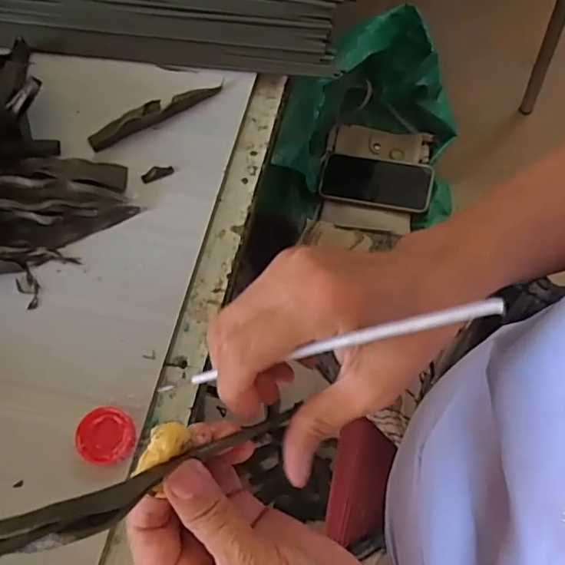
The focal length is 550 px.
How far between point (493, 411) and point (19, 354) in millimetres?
292

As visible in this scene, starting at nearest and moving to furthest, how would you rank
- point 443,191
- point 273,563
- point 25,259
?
point 273,563 < point 25,259 < point 443,191

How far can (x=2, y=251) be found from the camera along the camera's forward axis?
377 millimetres

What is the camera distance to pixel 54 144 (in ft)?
1.308

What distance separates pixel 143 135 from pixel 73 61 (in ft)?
0.315

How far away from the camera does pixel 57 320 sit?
35.7 centimetres

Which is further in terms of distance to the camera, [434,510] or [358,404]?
[434,510]

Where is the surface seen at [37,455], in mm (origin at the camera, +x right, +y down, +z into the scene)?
(-146, 103, 326)

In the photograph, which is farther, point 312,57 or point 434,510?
point 312,57

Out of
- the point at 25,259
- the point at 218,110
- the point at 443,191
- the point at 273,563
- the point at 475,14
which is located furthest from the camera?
the point at 475,14

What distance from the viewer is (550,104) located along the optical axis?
4.155 ft

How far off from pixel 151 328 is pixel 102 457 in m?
0.084

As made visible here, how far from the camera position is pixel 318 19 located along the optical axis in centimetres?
44.1

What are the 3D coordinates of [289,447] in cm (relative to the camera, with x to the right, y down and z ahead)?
(0.3, 7.5, 24.7)

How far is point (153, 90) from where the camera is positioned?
0.426 meters

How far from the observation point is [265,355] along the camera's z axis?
0.227m

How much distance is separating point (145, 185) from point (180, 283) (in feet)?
0.267

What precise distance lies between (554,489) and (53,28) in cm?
47.7

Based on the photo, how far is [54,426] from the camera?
332 millimetres

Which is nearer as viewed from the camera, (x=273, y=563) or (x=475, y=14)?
(x=273, y=563)

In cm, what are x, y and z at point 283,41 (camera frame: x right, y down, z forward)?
(0.1, -19.4, 44.0)

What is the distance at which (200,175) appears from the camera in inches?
15.75

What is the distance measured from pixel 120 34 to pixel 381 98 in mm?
530
